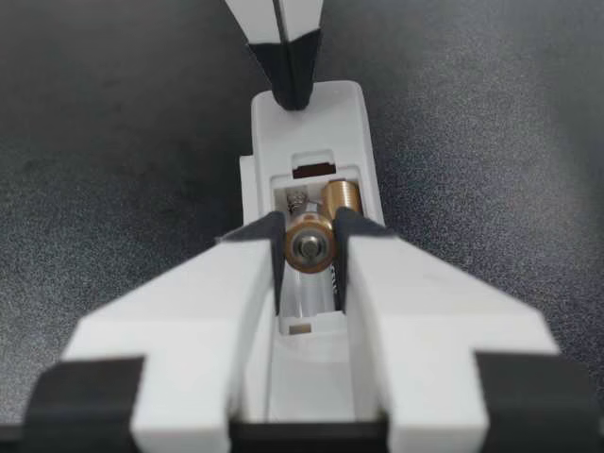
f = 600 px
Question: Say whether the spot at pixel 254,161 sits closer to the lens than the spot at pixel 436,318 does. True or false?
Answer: false

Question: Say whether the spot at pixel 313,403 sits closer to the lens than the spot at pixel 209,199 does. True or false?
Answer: true

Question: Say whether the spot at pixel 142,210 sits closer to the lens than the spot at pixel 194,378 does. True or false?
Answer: false

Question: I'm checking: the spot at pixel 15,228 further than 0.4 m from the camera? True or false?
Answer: false

